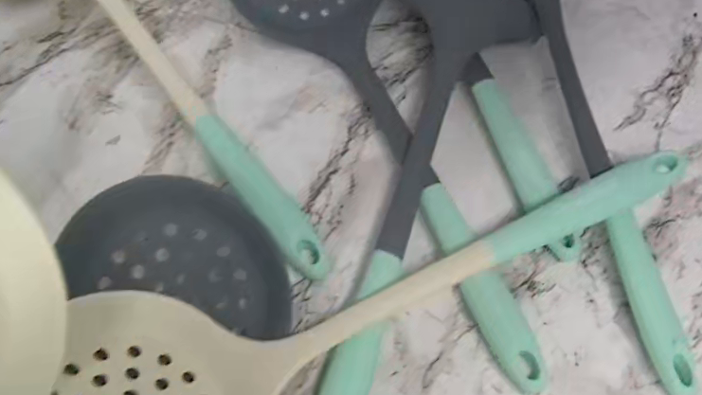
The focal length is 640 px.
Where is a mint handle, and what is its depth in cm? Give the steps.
Pixel: (306, 244)
Opposite edges: (204, 116), (325, 275)
Apparent size = sqrt((325 - 204)^2 + (275 - 116)^2) = 200 px
True size ≈ 10.4 cm
Distance = focal length * true size / apparent size = 640 * 10.4 / 200 = 33.3 cm
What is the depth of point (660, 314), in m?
0.291
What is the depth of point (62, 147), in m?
0.346
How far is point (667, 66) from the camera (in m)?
0.367
